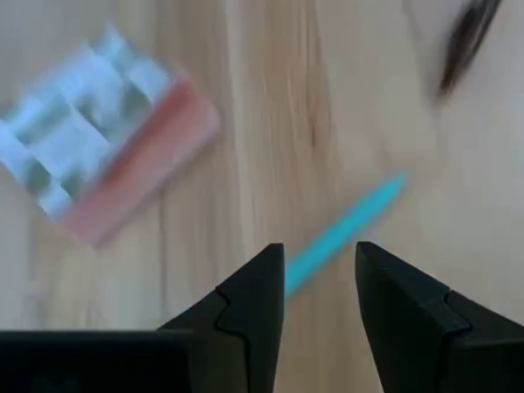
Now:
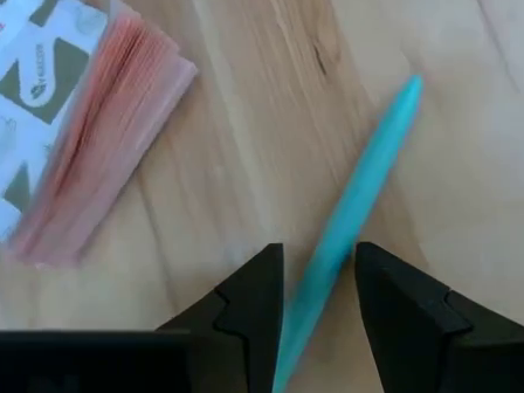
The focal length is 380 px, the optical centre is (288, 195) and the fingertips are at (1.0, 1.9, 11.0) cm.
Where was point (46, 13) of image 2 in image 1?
[126, 66]
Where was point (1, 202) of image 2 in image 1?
[57, 187]
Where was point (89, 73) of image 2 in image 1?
[147, 113]
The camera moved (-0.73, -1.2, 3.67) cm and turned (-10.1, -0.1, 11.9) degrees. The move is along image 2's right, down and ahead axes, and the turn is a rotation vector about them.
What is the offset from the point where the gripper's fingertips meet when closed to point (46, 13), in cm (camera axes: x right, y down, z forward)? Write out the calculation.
Match in image 1: (126, 66)
Lens distortion: small
With the camera's turn undone = (126, 66) rotated by (10.1, 0.1, -11.9) degrees = (83, 27)
Shift in x = 83 - 46 = 37 px
Pixels from centre = 83 - 288 = -205 px
Depth = (focal length × move right - pixels from centre × move ahead) / shift = (380 × (-0.73) - (-205) × 3.67) / 37 = (-277.4 - (-752.35)) / 37 = 474.95 / 37 = 12.8 cm
Right of the camera ≈ -8.3 cm
Down from the camera ≈ -6.2 cm
Offset = (right, down, depth) - fingertips = (-8.3, -6.2, 12.8) - (1.0, 1.9, 11.0) = (-9.3, -8.1, 1.8) cm
Would the fingertips close on that exact spot? no
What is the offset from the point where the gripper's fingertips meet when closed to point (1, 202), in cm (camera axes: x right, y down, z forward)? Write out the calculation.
Match in image 1: (57, 187)
Lens distortion: small
With the camera's turn undone = (57, 187) rotated by (10.1, 0.1, -11.9) degrees = (52, 168)
Shift in x = 52 - 1 = 51 px
Pixels from centre = 52 - 288 = -236 px
Depth = (focal length × move right - pixels from centre × move ahead) / shift = (380 × (-0.73) - (-236) × 3.67) / 51 = (-277.4 - (-866.12)) / 51 = 588.72 / 51 = 11.5 cm
Right of the camera = (x - centre x) × depth / focal length = (1 - 288) × 11.5 / 380 = -8.7 cm
Down from the camera = (y - centre y) × depth / focal length = (202 - 195) × 11.5 / 380 = 0.2 cm
Offset = (right, down, depth) - fingertips = (-8.7, 0.2, 11.5) - (1.0, 1.9, 11.0) = (-9.7, -1.7, 0.5) cm
Would the fingertips close on that exact spot? no
